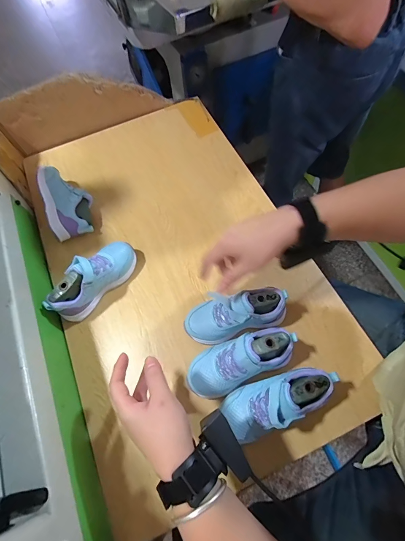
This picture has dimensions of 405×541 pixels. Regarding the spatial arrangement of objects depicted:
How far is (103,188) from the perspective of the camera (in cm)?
66.1

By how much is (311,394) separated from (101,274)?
0.38 meters

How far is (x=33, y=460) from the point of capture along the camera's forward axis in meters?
0.33

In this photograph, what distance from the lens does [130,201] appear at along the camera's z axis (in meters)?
0.65

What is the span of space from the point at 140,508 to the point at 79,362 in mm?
232

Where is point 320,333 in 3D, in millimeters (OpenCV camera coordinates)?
(200, 107, 498)

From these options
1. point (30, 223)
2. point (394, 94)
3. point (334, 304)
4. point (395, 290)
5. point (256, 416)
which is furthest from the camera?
point (395, 290)

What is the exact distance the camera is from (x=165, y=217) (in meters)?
0.62

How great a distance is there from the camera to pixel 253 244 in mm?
391

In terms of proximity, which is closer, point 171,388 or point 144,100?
point 171,388

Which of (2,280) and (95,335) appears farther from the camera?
(95,335)

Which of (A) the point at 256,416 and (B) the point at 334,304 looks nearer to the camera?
(A) the point at 256,416

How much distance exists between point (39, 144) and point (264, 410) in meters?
0.77

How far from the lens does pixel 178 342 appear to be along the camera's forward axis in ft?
1.68

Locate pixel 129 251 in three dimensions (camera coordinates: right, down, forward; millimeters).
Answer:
(-140, -37, 560)

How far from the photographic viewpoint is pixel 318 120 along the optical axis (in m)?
0.71

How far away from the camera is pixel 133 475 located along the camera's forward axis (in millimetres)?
426

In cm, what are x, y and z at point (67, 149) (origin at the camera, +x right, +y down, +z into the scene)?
(-33.3, -29.9, 72.5)

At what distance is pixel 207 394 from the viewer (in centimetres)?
44.1

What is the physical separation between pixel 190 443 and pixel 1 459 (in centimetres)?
22.1

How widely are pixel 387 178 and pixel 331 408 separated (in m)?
0.34

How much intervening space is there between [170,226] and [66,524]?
479 millimetres

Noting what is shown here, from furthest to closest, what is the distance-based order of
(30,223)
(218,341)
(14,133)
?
1. (14,133)
2. (30,223)
3. (218,341)
